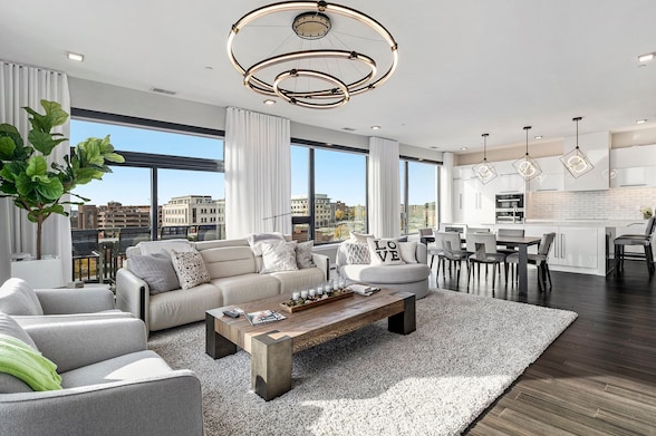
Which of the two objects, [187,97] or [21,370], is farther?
[187,97]

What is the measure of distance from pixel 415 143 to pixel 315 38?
6.33 metres

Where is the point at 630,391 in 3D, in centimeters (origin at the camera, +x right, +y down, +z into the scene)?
(207, 119, 251)

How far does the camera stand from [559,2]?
2.80 m

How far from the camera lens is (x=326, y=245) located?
747cm

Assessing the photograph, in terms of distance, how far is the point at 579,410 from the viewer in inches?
90.1

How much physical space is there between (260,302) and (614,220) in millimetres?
8814

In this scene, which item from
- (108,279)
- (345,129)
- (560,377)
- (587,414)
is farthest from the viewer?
(345,129)

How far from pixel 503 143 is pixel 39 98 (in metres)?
9.35

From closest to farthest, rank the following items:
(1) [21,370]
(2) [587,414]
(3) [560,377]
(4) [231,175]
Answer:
(1) [21,370] → (2) [587,414] → (3) [560,377] → (4) [231,175]

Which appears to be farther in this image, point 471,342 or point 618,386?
point 471,342

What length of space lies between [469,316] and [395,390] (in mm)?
1969

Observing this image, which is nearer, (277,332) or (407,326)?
(277,332)

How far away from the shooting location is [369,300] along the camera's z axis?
347 cm

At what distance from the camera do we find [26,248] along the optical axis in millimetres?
3899

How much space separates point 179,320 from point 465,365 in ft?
8.89

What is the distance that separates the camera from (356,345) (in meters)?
3.28

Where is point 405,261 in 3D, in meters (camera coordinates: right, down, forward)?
(1.11, 0.62, 5.15)

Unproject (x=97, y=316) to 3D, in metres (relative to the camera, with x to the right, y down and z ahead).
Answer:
(-1.54, 0.65, 2.35)

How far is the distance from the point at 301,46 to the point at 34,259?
357 centimetres

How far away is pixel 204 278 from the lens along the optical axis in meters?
4.01

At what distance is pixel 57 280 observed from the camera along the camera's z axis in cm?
356

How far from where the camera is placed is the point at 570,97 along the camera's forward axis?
5.27 metres
